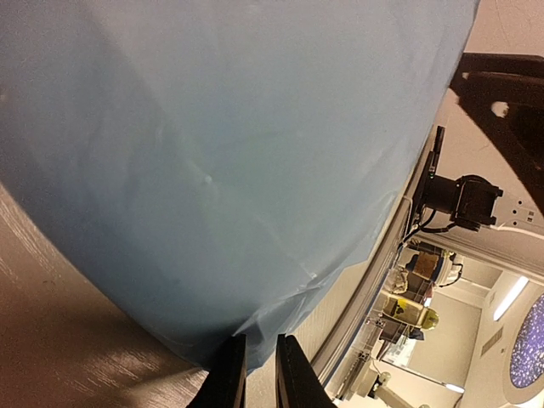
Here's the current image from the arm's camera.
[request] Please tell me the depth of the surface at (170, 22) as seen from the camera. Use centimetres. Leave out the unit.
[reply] 4.6
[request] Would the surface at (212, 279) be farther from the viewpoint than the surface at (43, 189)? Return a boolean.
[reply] true
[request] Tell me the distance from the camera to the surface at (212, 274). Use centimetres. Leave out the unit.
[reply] 7.5
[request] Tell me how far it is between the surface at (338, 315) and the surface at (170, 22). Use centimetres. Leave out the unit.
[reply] 26.2
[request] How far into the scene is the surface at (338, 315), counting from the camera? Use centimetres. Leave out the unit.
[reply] 24.8
